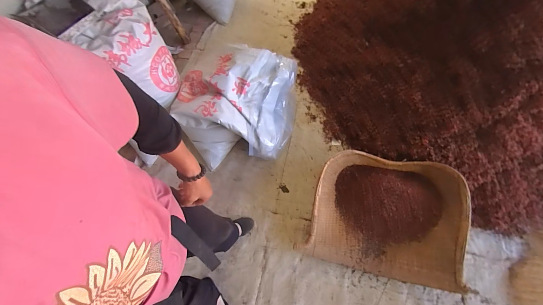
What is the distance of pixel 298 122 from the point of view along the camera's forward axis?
1.645 meters

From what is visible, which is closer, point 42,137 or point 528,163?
point 42,137

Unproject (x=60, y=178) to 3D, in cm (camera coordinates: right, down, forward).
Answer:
(-17.9, 2.2, 21.4)

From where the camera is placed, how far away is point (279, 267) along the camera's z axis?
1.238 metres

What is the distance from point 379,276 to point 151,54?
5.017 ft

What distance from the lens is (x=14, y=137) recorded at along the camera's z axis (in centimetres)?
18.3

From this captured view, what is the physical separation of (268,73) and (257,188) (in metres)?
0.678

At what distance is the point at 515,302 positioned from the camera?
1.101 meters

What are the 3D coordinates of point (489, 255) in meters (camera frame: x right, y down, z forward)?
(1.040, 0.490, 1.199)

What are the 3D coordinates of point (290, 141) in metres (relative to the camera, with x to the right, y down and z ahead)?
(0.120, -0.067, 1.576)

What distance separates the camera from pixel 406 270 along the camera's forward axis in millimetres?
1147

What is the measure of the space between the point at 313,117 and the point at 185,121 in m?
0.798

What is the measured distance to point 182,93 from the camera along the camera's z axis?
1.475m

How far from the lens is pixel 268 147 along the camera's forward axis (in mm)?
1412

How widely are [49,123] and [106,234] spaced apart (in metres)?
0.125

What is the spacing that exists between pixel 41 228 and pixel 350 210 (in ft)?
4.103

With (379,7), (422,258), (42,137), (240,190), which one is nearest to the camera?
(42,137)

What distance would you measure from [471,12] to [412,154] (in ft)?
2.345

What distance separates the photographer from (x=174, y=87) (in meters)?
1.443

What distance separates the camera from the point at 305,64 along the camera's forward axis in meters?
1.869

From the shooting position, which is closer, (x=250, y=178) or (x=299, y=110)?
(x=250, y=178)

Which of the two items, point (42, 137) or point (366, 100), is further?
point (366, 100)

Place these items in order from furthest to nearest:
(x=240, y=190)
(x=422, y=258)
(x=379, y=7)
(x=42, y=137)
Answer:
(x=379, y=7), (x=240, y=190), (x=422, y=258), (x=42, y=137)
